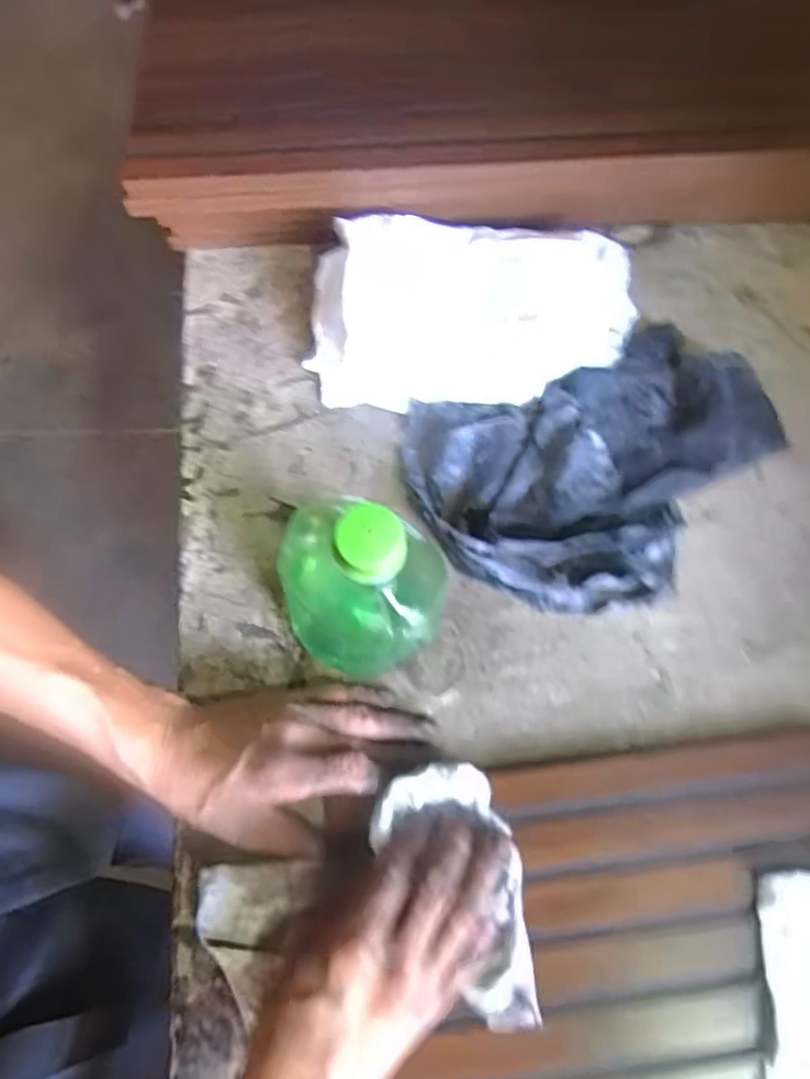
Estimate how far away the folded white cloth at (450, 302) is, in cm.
53.2
